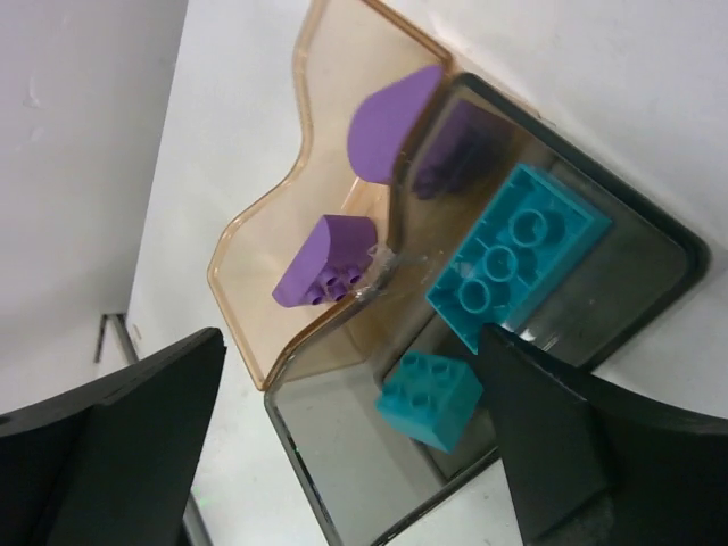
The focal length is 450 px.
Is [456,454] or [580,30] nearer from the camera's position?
[580,30]

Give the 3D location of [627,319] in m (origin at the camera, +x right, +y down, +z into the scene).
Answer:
(0.089, 0.015, 0.152)

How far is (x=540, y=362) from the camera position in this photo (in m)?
0.104

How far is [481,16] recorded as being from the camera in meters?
0.192

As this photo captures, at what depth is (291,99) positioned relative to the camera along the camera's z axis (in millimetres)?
298

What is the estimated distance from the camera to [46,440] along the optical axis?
0.068m

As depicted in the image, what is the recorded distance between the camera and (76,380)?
0.688 meters

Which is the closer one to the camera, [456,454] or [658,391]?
[658,391]

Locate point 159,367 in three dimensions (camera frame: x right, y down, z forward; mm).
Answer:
(-49, 22, 106)

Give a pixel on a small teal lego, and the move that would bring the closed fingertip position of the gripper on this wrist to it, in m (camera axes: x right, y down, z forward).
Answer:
(430, 398), offset (0.031, 0.029, 0.029)

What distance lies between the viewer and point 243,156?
34.6 centimetres

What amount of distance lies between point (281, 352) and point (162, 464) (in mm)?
92

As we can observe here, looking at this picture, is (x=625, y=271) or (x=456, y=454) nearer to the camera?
(x=625, y=271)

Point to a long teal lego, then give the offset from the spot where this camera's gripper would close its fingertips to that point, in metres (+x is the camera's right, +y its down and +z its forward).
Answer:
[512, 256], offset (0.057, -0.026, 0.010)

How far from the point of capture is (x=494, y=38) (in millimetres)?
188

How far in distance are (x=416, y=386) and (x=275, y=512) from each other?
203 millimetres

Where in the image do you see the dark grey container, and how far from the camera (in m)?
(330, 455), 0.191 m

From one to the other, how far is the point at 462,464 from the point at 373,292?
88 millimetres

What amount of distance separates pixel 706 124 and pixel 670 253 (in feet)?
0.131

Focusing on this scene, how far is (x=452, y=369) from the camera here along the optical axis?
0.182 m
